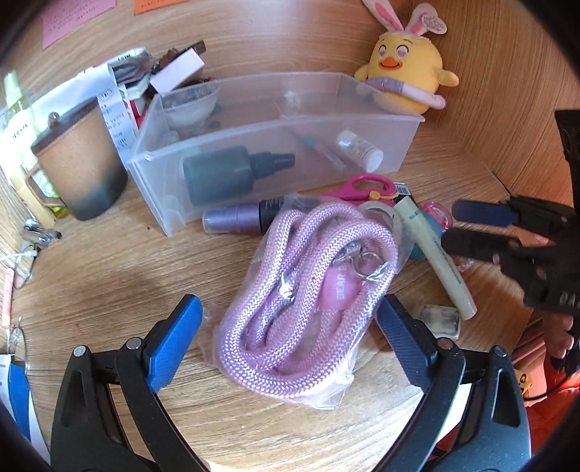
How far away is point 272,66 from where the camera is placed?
12.20 inches

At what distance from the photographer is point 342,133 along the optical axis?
160 millimetres

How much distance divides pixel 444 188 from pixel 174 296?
0.302 metres

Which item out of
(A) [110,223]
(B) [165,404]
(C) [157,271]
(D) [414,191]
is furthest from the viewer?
(D) [414,191]

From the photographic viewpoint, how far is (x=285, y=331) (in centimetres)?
10.6

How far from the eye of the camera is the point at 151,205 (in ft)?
0.449

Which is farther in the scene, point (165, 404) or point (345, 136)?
point (345, 136)

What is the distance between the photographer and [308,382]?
8.9 cm

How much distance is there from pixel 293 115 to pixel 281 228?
237 mm

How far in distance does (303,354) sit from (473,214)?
16.1cm

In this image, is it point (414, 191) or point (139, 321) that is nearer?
point (139, 321)

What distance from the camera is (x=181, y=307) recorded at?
0.090 metres

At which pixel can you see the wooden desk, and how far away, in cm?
[109,276], 14.1 cm

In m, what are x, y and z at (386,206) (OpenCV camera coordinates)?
(0.067, -0.020, 0.143)

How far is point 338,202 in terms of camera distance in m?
0.135

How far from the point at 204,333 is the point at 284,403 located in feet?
0.214

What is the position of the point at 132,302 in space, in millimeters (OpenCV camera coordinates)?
(-118, 51, 130)

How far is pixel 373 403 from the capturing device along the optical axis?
0.099m
